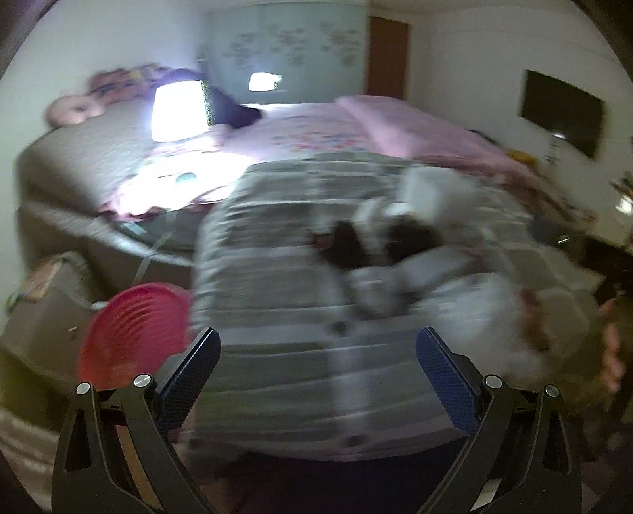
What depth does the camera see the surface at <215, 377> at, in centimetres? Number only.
16.2
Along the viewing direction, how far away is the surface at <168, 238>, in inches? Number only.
27.5
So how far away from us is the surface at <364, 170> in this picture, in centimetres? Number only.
44.2
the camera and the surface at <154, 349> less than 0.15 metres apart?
no
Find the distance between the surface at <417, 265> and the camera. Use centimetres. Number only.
22.3
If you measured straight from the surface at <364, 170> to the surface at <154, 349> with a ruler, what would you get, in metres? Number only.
0.476
